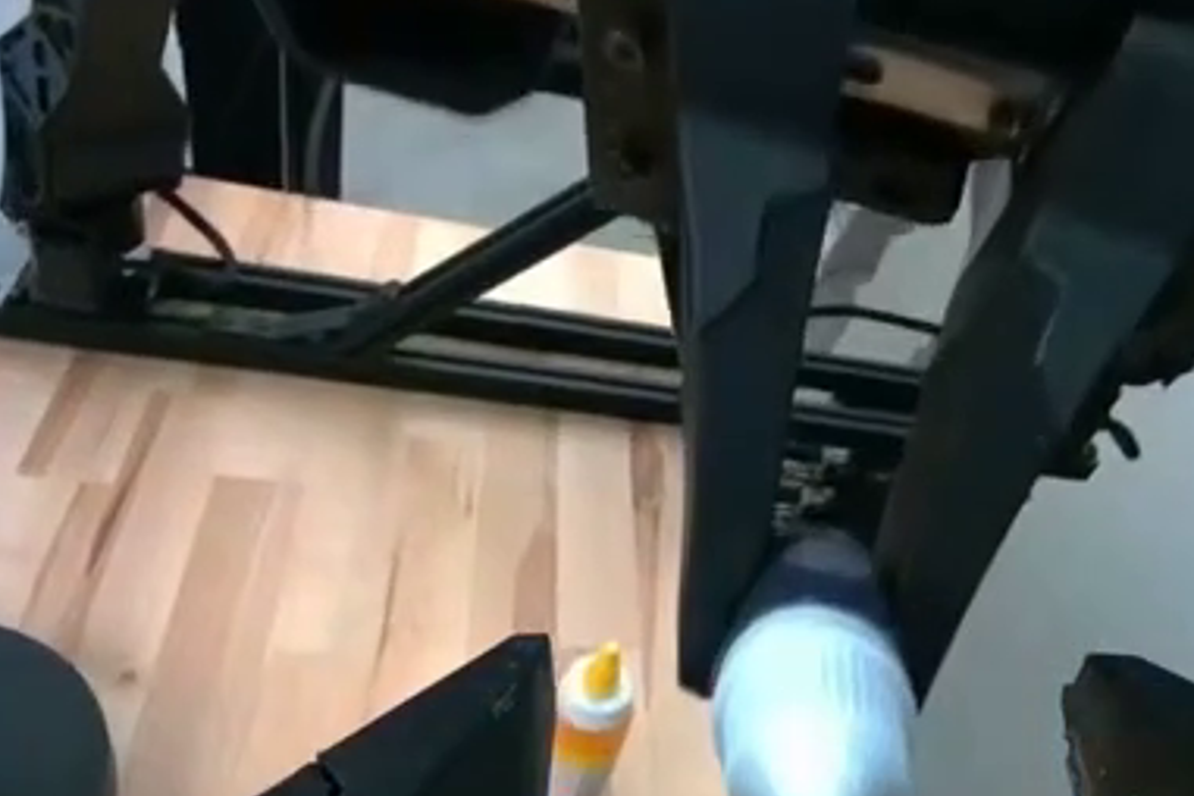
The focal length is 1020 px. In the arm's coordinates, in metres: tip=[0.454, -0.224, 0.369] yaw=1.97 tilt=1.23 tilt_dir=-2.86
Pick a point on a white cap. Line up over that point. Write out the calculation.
White cap: pixel (816, 700)
Where the gripper would land: (823, 685)
Error right in the picture ~ -0.010 m
Error up in the picture ~ -0.019 m
Picture right, in the arm's axes = (cos(yaw), sin(yaw)) = (cos(1.97), sin(1.97)) = (-0.389, 0.921)
Picture up, in the arm's axes = (-sin(yaw), cos(yaw)) = (-0.921, -0.389)
Move = error right * picture right + error up * picture up = -0.010 * (-0.389, 0.921) + (-0.019) * (-0.921, -0.389) = (0.021, -0.002) m
Goal = tip + move = (0.454, -0.224) + (0.021, -0.002) = (0.475, -0.226) m
Length of the move = sqrt(0.021**2 + (-0.002)**2) = 0.021 m
Lined up before moving (within 0.02 m)? 0.021 >= 0.02, so no
